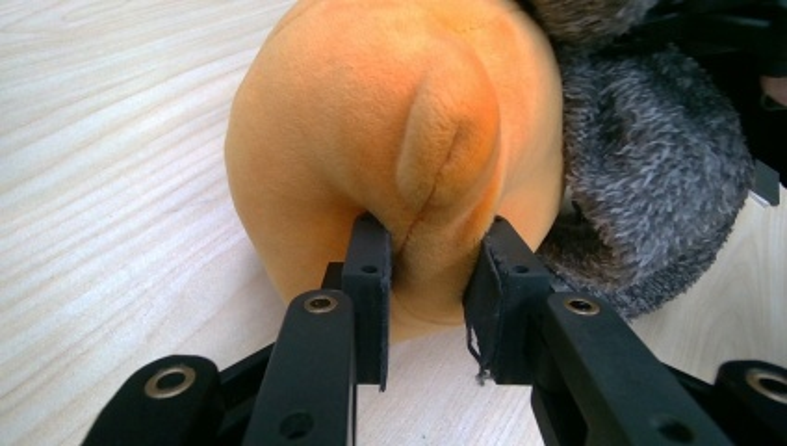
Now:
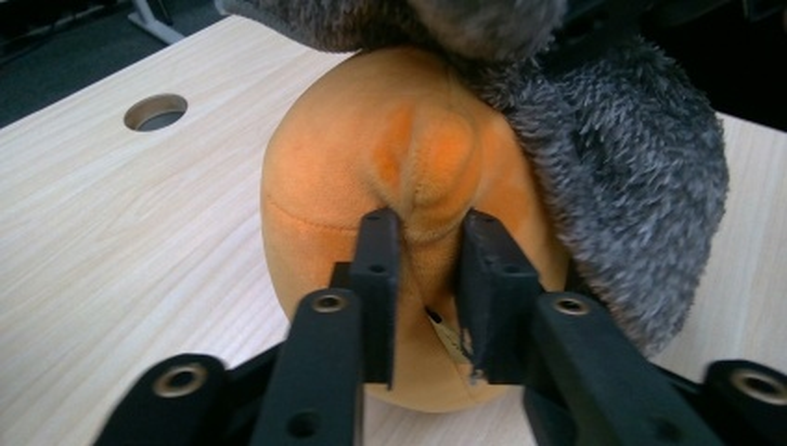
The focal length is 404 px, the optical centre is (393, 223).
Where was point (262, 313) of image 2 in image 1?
[209, 160]
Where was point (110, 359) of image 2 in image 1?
[2, 163]
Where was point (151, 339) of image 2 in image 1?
[64, 154]
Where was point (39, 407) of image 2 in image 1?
out of view
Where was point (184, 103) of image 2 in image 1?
out of view
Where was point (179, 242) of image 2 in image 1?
[116, 64]
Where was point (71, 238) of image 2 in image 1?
out of view
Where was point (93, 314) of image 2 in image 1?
out of view
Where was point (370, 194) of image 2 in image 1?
moved
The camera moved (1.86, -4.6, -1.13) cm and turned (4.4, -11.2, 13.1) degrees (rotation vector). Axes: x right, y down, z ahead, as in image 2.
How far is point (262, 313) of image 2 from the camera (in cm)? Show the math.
Match in image 1: (209, 160)
Lens distortion: small
Corrected for the turn = (209, 160) rotated by (-4.4, 11.2, -13.1) degrees = (293, 226)
Disparity in y = 226 − 313 = -87 px
Pixels from centre = 226 − 223 = 3 px
Depth = (focal length × move down − pixels from centre × move ahead) / disparity = (404 × (-4.6) − 3 × (-1.13)) / (-87) = (-1858.4 − (-3.39)) / (-87) = -1855.01 / (-87) = 21.3 cm
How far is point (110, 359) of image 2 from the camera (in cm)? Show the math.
Match in image 1: (2, 163)
Lens distortion: small
Corrected for the turn = (2, 163) rotated by (-4.4, 11.2, -13.1) degrees = (132, 269)
Disparity in y = 269 − 359 = -90 px
Pixels from centre = 269 − 223 = 46 px
Depth = (focal length × move down − pixels from centre × move ahead) / disparity = (404 × (-4.6) − 46 × (-1.13)) / (-90) = (-1858.4 − (-51.98)) / (-90) = -1806.42 / (-90) = 20.1 cm
